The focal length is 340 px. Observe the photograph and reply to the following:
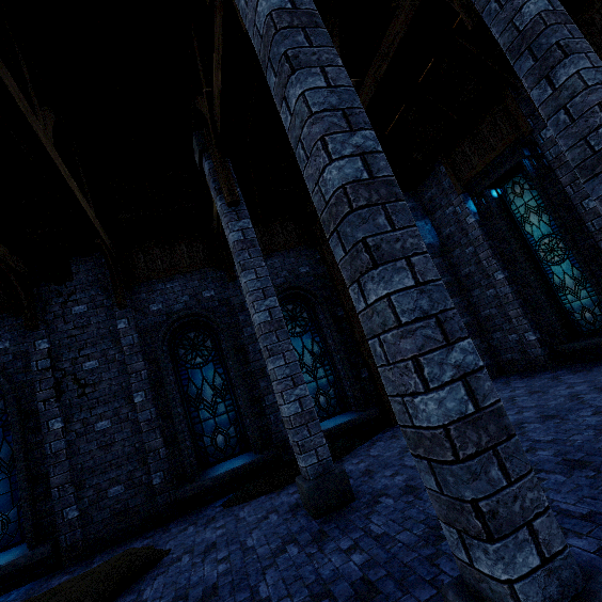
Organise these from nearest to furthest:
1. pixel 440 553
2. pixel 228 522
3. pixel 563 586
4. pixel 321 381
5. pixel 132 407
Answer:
pixel 563 586
pixel 440 553
pixel 228 522
pixel 132 407
pixel 321 381

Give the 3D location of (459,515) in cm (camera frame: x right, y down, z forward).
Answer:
(91, 123, 200)

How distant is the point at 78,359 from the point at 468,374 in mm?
9160

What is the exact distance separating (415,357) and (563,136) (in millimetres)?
3429

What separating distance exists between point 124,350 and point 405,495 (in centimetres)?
722

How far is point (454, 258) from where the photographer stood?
39.1 feet

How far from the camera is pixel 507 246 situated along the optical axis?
10.2 m

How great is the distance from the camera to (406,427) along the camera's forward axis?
2271 mm

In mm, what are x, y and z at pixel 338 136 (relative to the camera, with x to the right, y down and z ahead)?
(269, -1176, 2422)

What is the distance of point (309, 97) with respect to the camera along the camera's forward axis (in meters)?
2.48

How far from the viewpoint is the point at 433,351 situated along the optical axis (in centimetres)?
208

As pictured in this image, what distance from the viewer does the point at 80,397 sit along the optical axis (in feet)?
26.9

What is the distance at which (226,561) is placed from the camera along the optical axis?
4.89m

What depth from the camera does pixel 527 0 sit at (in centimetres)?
371

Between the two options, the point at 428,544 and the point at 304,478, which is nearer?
the point at 428,544

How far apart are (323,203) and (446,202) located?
1049 cm

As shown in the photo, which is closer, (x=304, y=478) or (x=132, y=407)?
(x=304, y=478)

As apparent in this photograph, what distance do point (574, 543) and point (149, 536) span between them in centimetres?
767

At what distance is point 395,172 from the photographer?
40.1 ft

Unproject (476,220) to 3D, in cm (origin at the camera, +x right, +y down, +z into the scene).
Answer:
(545, -251, 1067)

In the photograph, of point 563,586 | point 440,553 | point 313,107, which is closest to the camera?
point 563,586

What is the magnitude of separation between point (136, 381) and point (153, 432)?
1325mm

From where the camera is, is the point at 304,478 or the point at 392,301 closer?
the point at 392,301
